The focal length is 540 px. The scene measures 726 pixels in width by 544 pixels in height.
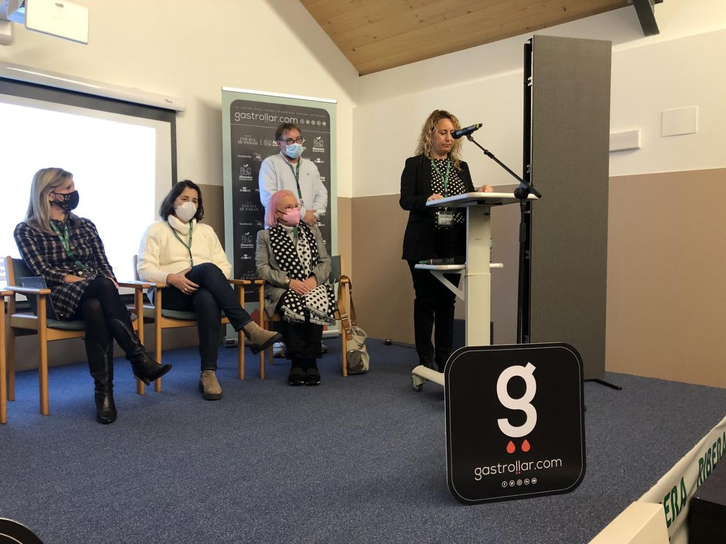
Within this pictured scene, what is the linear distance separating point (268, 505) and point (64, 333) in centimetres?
141

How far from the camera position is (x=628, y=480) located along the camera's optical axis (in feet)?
5.41

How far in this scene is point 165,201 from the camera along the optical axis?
298cm

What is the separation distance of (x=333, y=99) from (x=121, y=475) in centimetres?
341

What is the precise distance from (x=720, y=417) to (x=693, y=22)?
6.99 ft

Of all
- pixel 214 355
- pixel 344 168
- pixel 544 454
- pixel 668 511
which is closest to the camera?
pixel 668 511

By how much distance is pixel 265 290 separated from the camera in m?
3.02

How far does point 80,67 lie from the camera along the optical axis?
3277mm

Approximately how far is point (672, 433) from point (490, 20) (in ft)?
9.65

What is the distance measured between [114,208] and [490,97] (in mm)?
2611

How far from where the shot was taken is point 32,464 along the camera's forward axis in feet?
5.82

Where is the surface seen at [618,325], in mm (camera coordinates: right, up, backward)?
(1504, -317, -3203)

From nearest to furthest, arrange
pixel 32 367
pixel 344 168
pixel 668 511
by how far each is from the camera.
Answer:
1. pixel 668 511
2. pixel 32 367
3. pixel 344 168

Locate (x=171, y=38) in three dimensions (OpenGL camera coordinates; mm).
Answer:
(-1309, 1599, -3709)

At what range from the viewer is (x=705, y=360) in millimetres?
2900

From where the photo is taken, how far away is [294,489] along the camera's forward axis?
1.58 metres

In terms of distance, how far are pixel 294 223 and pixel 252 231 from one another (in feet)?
3.23

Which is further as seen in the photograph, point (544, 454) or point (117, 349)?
point (117, 349)

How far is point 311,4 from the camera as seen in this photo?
4430 millimetres

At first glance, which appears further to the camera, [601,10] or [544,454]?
[601,10]

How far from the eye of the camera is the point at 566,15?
3.54m

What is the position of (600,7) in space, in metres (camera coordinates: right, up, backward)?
(1.47, 1.63, -3.35)

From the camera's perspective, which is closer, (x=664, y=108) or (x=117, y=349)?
(x=664, y=108)
